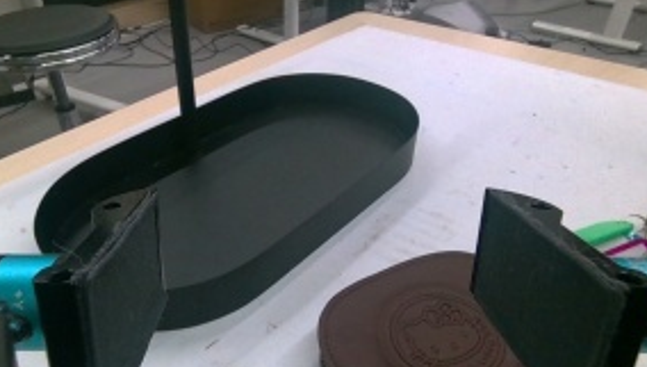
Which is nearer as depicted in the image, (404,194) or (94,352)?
(94,352)

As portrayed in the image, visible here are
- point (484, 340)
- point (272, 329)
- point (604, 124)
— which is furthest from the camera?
point (604, 124)

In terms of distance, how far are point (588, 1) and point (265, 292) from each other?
340.0 centimetres

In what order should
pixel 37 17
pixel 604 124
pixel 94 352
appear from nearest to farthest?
1. pixel 94 352
2. pixel 604 124
3. pixel 37 17

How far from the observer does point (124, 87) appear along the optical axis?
6.642 ft

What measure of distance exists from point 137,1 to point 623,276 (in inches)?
114.46

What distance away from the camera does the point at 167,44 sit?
244.7cm

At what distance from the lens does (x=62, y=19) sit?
1.08 m

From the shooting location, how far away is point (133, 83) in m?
2.07

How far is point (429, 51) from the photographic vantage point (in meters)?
0.59

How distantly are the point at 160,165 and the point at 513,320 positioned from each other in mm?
314

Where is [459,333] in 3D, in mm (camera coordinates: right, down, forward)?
(59, 67, 220)

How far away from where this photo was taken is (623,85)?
52.2 centimetres

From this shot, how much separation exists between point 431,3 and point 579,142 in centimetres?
278.4

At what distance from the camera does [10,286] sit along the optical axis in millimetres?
74

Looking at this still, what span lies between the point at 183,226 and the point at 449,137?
9.10 inches

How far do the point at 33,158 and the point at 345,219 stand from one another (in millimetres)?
270

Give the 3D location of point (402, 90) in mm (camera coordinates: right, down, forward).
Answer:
(75, -90, 500)

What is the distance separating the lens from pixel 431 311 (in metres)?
0.23

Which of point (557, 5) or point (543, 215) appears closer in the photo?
point (543, 215)

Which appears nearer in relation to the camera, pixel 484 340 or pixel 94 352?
pixel 94 352

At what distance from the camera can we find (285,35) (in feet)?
7.90

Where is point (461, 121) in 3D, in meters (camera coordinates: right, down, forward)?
(0.118, -0.052, 0.445)
